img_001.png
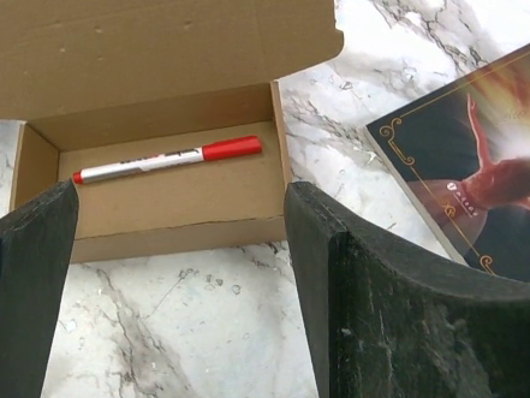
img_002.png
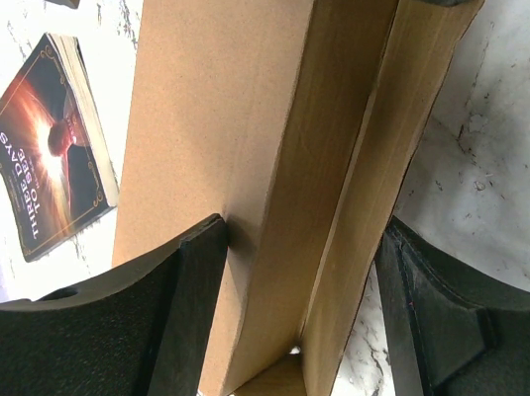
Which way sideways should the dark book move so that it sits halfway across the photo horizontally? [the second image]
Right.

